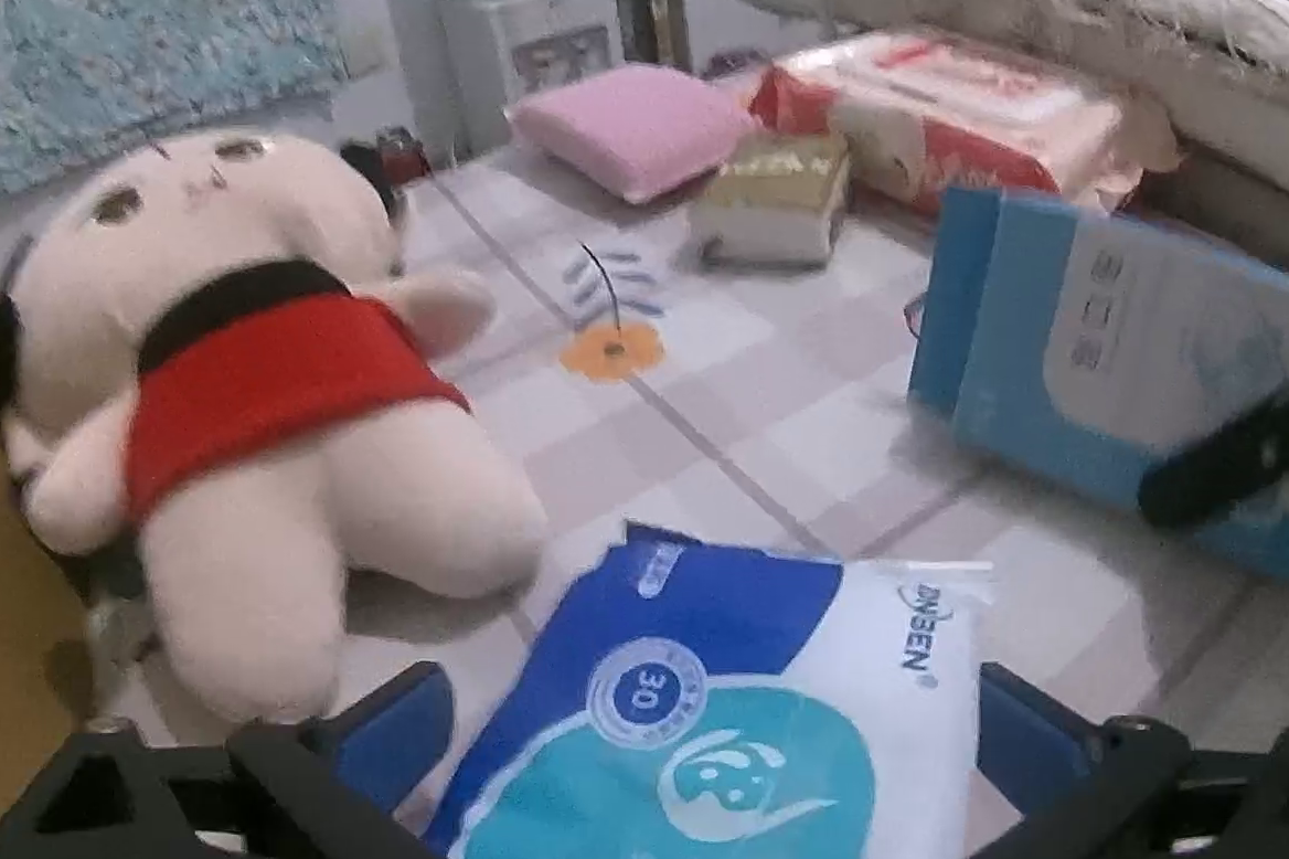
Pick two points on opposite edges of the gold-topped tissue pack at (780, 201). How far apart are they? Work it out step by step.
Real size ≈ 5.8 cm
Opposite edges: (695, 199), (845, 203)
Size in the image = √((845 − 695)² + (203 − 199)²) = 150 px
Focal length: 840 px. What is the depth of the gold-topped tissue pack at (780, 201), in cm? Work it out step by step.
Distance = focal length × real size ÷ size in the image = 840 × 5.8 ÷ 150 = 32.5 cm
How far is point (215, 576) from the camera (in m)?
0.16
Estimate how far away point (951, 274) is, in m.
0.21
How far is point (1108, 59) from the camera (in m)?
0.33
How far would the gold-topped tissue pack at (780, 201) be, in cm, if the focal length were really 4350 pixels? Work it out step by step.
Distance = focal length × real size ÷ size in the image = 4350 × 5.8 ÷ 150 = 168.2 cm
